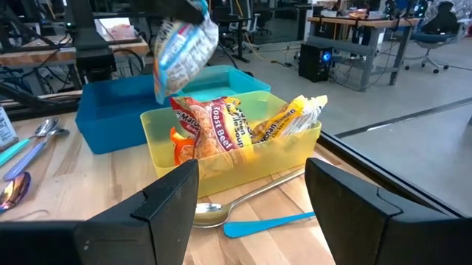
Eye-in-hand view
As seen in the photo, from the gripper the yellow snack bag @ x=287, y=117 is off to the right.
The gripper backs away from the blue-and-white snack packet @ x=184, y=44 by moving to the right.
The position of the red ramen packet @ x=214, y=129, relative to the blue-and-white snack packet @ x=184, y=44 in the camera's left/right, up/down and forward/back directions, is 3.8 centimeters to the right, 10.9 centimeters down and 0.3 centimeters back.
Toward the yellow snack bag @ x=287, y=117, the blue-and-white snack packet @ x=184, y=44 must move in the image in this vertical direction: down.
